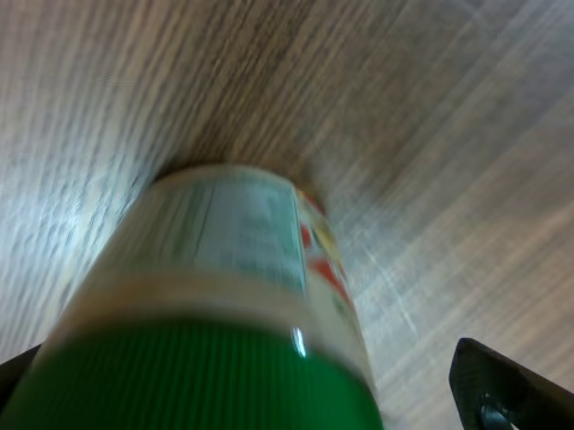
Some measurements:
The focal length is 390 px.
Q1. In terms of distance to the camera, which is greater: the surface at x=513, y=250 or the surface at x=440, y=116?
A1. surface at x=513, y=250

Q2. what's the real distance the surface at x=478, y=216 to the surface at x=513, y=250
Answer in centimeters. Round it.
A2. 2

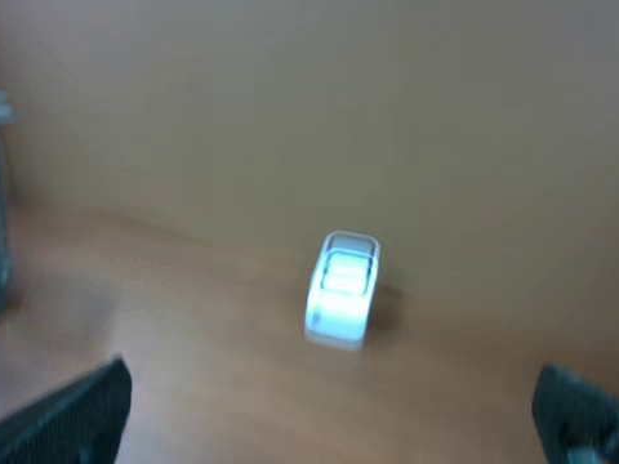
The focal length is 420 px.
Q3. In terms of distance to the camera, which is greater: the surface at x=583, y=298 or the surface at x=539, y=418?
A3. surface at x=583, y=298

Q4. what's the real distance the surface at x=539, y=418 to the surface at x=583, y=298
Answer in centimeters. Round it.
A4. 63

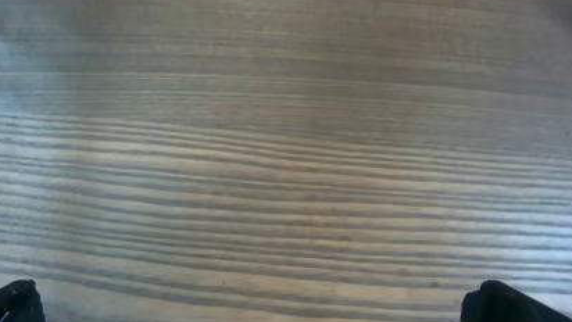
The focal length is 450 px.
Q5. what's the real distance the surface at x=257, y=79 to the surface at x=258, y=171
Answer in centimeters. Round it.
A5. 7

